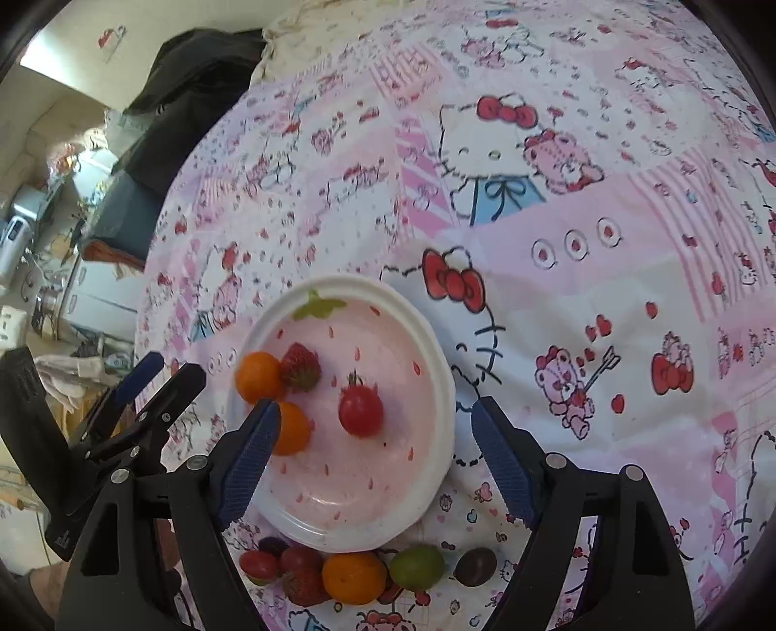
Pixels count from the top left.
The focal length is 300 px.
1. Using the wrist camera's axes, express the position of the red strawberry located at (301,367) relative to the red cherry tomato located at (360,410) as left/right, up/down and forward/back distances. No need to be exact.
Left by 4 cm, up by 2 cm and forward by 3 cm.
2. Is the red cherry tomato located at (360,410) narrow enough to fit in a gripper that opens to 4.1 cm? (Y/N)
Y.
